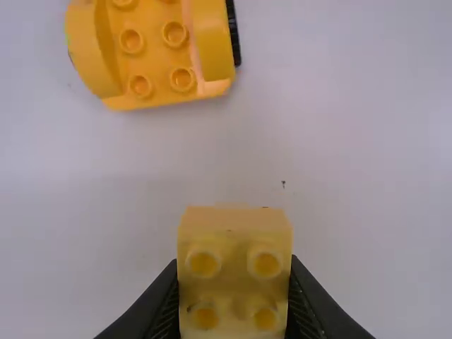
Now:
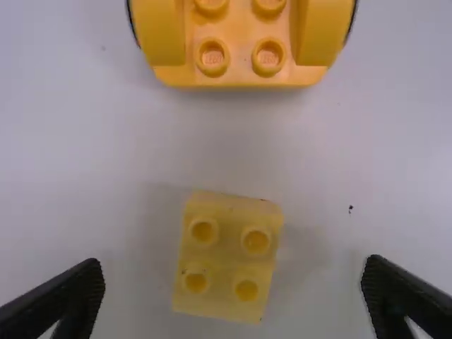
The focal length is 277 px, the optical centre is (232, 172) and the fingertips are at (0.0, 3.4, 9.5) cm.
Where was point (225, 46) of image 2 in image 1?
[149, 77]
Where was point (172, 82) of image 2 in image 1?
[119, 108]
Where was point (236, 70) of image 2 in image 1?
[162, 92]
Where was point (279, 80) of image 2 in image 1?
[195, 94]
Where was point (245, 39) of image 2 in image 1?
[163, 69]
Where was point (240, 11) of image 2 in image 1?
[156, 49]
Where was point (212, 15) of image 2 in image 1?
[136, 55]
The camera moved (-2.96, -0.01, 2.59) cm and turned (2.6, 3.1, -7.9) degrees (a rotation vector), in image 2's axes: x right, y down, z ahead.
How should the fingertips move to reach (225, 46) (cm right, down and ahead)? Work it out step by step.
Match in image 1: (149, 77)
Lens distortion: small
With the camera's turn undone = (149, 77) rotated by (-2.6, -3.1, 7.9) degrees = (147, 78)
Parallax in x = 147 - 225 = -78 px
Pixels from centre = 147 - 232 = -85 px
Depth = (focal length * move right - pixels from centre * move ahead) / parallax = (277 * (-2.96) - (-85) * 2.59) / (-78) = (-819.92 - (-220.15)) / (-78) = -599.77 / (-78) = 7.7 cm
Right of the camera = (x - centre x) * depth / focal length = (225 - 232) * 7.7 / 277 = -0.2 cm
Down from the camera = (y - centre y) * depth / focal length = (46 - 172) * 7.7 / 277 = -3.5 cm
Offset = (right, down, depth) - fingertips = (-0.2, -3.5, 7.7) - (0.0, 3.4, 9.5) = (-0.2, -6.9, -1.8) cm
Between the fingers? no
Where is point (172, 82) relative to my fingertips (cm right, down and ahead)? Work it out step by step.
Match in image 1: (119, 108)
Lens distortion: small
With the camera's turn undone = (119, 108) rotated by (-2.6, -3.1, 7.9) degrees = (112, 104)
Parallax in x = 112 - 172 = -60 px
Pixels from centre = 112 - 232 = -120 px
Depth = (focal length * move right - pixels from centre * move ahead) / parallax = (277 * (-2.96) - (-120) * 2.59) / (-60) = (-819.92 - (-310.8)) / (-60) = -509.12 / (-60) = 8.5 cm
Right of the camera = (x - centre x) * depth / focal length = (172 - 232) * 8.5 / 277 = -1.8 cm
Down from the camera = (y - centre y) * depth / focal length = (82 - 172) * 8.5 / 277 = -2.8 cm
Offset = (right, down, depth) - fingertips = (-1.8, -2.8, 8.5) - (0.0, 3.4, 9.5) = (-1.8, -6.2, -1.0) cm
Between the fingers? no
